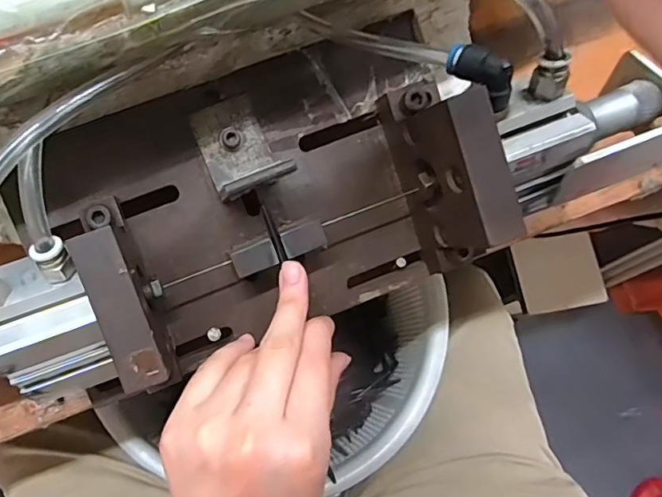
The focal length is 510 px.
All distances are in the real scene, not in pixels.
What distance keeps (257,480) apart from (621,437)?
1.192 meters

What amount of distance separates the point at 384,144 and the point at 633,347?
1.040m

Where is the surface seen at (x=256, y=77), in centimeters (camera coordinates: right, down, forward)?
(-4.3, -9.3, 28.2)

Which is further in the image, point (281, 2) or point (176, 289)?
point (176, 289)

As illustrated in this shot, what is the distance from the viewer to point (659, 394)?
1117 mm

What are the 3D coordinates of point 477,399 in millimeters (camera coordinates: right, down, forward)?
(133, 143, 493)

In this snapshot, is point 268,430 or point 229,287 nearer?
point 268,430

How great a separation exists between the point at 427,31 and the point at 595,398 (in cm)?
107.1

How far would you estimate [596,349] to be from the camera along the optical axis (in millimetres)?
1161

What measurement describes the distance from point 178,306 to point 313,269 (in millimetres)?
79

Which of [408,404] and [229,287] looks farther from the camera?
[408,404]

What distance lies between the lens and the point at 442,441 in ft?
1.535

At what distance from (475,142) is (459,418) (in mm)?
317

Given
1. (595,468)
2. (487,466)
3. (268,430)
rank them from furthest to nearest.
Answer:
(595,468) → (487,466) → (268,430)

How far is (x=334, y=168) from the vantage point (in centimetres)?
29.4

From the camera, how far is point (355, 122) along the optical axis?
0.299 metres

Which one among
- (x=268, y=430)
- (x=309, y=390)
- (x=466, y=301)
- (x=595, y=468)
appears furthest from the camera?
(x=595, y=468)

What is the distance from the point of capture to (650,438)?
112.4 centimetres

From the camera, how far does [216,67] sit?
291 millimetres

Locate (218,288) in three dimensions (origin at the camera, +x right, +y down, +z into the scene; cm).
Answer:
(-6.4, 2.3, 27.8)

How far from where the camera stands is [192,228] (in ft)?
0.898

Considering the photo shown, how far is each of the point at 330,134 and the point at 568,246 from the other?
2.491 feet

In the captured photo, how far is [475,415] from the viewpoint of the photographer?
0.483 metres
